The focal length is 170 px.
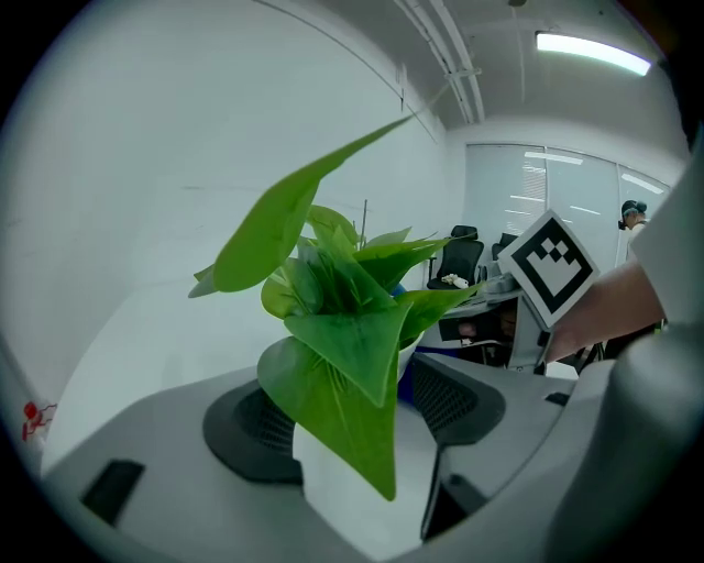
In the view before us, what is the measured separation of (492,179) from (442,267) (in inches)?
48.33

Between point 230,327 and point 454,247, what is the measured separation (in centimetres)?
211.2

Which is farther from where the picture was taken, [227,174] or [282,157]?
[282,157]

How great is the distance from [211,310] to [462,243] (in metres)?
2.185

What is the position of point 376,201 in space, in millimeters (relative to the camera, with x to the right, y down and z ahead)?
(150, -491, 972)

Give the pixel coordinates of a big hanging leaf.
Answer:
(342, 396)

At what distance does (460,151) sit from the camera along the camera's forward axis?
60.12 inches

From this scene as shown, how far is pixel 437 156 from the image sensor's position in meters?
1.459

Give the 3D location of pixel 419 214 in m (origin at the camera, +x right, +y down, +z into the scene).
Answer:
(0.616, -0.604, 1.412)

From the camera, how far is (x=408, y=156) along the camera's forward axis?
3.594 feet

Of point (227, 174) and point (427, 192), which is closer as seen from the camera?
point (227, 174)

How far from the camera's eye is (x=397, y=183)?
1.073 metres

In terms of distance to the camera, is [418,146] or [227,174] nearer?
[227,174]

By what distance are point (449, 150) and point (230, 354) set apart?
2.793 metres

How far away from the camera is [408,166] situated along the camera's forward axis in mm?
1127

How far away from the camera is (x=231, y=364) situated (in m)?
0.536

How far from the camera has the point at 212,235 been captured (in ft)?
1.470

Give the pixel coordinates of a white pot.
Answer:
(352, 484)

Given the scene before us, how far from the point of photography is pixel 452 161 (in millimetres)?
1621
